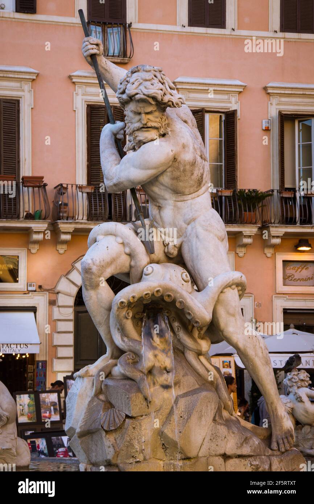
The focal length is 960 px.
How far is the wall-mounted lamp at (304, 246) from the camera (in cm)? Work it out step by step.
Opposite edges: (294, 247), (312, 247)
Physical size: about 37.9 cm
Size in pixels = 312 - 294 = 18 px
Depth = focal length * physical size / size in pixels = 960 * 37.9 / 18 = 2021.3 cm
